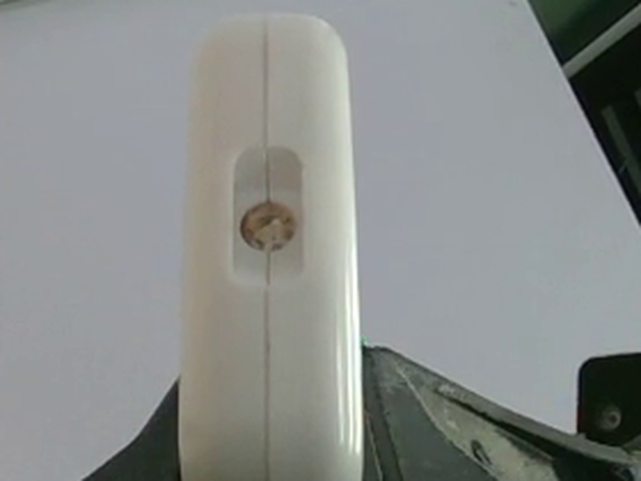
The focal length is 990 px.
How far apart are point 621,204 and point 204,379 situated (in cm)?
91.4

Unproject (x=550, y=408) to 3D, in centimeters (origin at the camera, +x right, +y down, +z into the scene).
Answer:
(20.1, 14.8, 87.1)

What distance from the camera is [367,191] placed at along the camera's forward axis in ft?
2.899

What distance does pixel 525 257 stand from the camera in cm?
90.8

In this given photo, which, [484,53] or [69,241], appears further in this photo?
[484,53]

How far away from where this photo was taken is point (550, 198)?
0.933 metres

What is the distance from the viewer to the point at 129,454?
10.6cm

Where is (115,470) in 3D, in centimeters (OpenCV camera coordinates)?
(-2.1, 2.4, 10.1)

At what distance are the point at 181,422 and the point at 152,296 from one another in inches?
28.92

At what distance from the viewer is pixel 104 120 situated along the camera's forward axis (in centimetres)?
84.3

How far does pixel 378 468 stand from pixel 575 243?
84.6cm

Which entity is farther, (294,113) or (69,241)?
(69,241)

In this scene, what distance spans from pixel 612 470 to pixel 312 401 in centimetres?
16.5

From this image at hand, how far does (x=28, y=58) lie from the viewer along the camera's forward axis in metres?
0.839

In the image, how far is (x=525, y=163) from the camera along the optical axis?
0.935 metres

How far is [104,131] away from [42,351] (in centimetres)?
19.4

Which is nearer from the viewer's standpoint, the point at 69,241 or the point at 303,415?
the point at 303,415

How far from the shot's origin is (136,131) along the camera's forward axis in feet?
2.778

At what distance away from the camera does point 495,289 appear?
2.921 ft

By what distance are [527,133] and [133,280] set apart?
398 mm

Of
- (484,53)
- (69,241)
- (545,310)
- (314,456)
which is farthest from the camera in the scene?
(484,53)

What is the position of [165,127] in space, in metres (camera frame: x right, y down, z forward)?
(-0.135, -0.098, 0.855)

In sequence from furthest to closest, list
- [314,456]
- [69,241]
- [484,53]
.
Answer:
[484,53]
[69,241]
[314,456]
